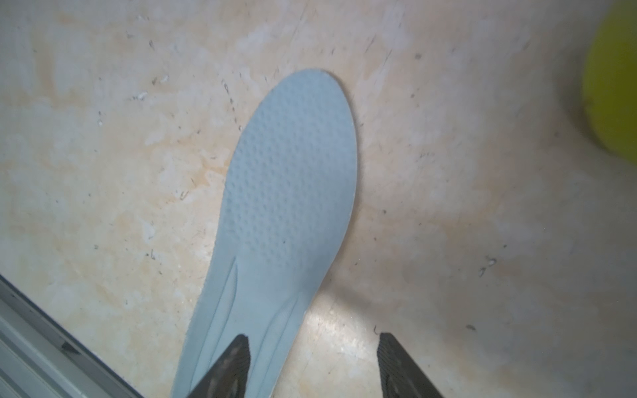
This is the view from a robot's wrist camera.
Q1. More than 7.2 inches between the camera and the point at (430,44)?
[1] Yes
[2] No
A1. [2]

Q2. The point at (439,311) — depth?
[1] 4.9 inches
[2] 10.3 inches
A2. [1]

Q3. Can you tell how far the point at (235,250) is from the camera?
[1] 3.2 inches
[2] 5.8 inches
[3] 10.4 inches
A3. [2]

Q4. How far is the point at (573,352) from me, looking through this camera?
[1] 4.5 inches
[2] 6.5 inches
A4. [1]

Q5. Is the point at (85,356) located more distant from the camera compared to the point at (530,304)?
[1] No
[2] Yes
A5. [2]

